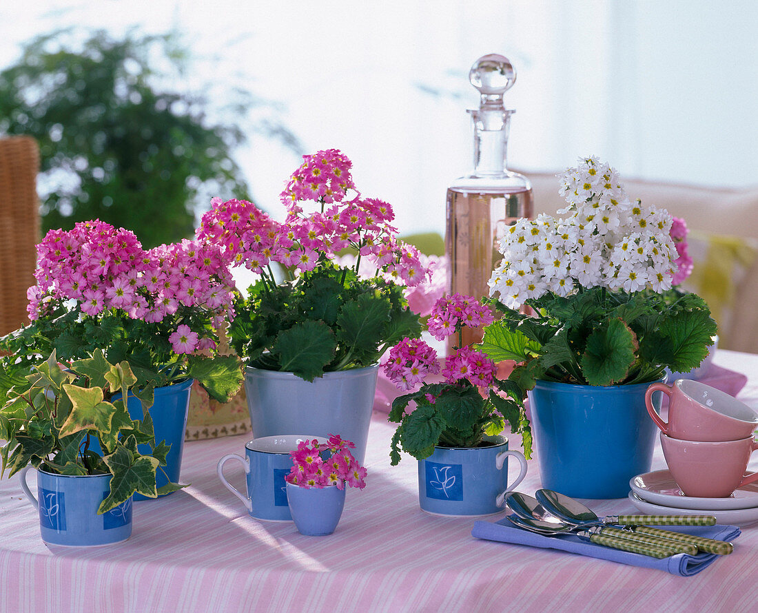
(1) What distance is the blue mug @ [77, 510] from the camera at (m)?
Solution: 1.084 meters
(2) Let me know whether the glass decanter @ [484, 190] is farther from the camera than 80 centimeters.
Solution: yes
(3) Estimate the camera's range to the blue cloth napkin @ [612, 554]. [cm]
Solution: 105.3 centimeters
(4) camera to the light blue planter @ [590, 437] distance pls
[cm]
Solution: 121.1 centimeters
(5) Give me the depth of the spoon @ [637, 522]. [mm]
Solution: 1103 millimeters
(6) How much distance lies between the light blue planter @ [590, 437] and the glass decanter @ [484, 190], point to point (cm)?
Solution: 40.9 centimeters
